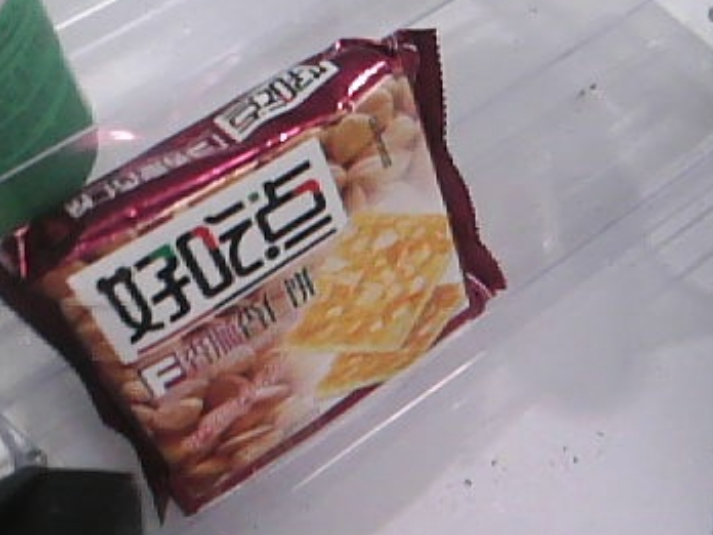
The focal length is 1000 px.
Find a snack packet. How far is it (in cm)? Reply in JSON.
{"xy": [263, 267], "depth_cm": 29.9}
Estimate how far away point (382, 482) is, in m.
0.367
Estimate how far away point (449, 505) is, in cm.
36.3
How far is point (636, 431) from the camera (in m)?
0.374
